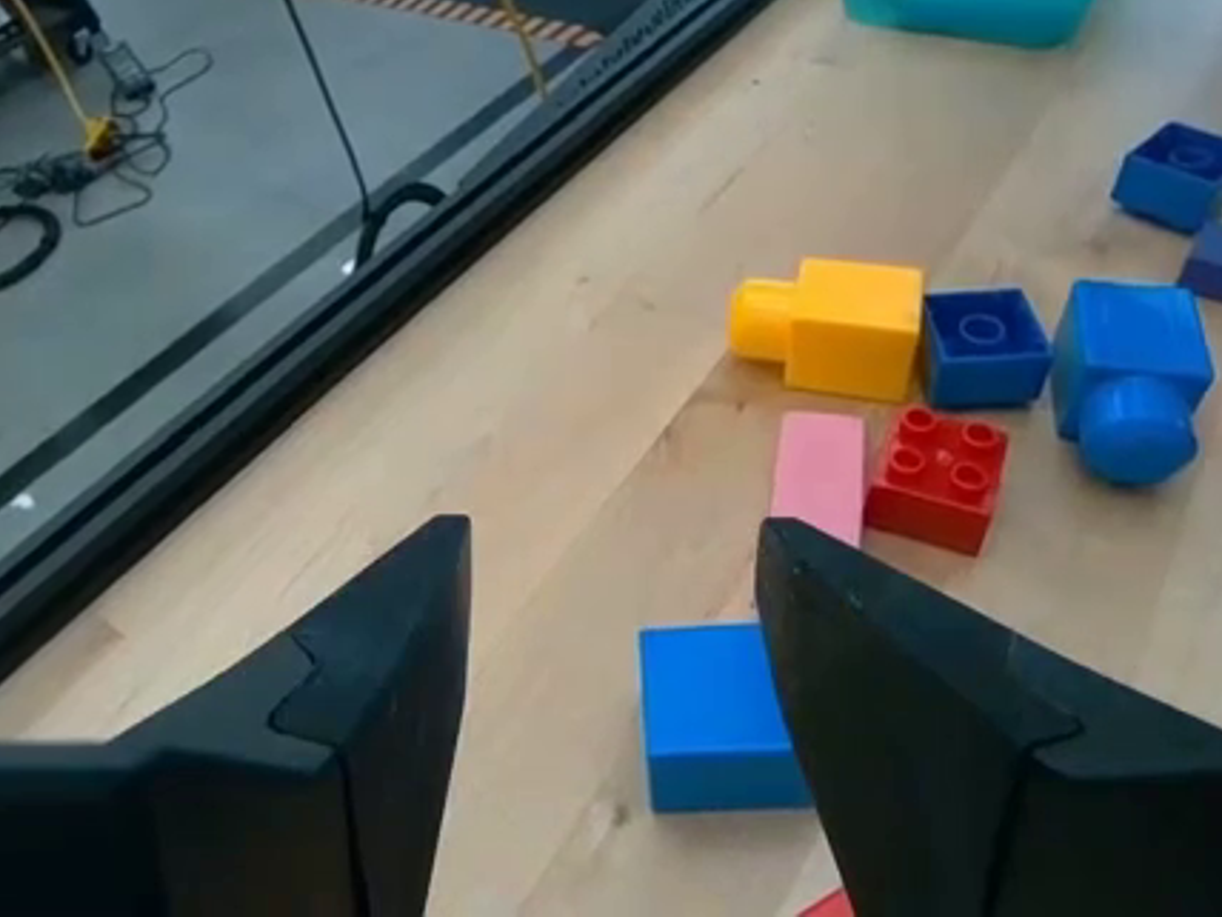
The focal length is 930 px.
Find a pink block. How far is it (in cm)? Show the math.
Position in the image: (820, 435)
Edge pixels: (774, 470), (862, 481)
Size in pixels = √((862 - 774)² + (481 - 470)²) = 89 px
Real size ≈ 2.4 cm
Distance = focal length × real size / size in pixels = 930 × 2.4 / 89 = 25.1 cm
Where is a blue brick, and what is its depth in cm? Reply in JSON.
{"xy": [986, 335], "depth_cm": 28.6}
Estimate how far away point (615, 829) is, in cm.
21.5
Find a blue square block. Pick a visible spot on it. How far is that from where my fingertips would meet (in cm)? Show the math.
Where the fingertips would meet: pixel (613, 574), depth ≈ 11.0 cm
Blue square block: pixel (712, 727), depth ≈ 19.7 cm
Forward = object depth - fingertip depth = 19.7 - 11.0 = 8.7 cm
Right of the fingertips ≈ 2.9 cm
Down from the fingertips ≈ 4.8 cm
Straight-line distance = √(forward² + right² + down²) = √(8.7² + 2.9² + 4.8²) = 10.4 cm
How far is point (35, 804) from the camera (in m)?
0.04
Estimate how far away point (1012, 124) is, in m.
0.40
